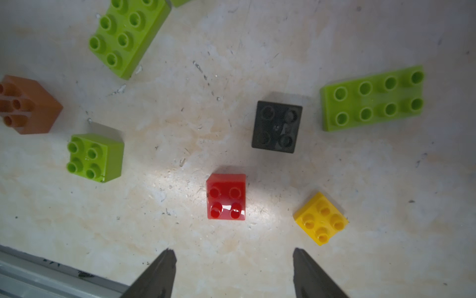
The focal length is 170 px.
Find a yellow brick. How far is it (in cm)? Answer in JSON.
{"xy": [319, 218], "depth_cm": 14.0}
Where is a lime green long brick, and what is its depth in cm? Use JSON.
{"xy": [380, 97], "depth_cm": 11.8}
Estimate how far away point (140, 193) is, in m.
0.16
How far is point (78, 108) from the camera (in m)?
0.15
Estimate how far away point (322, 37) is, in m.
0.12
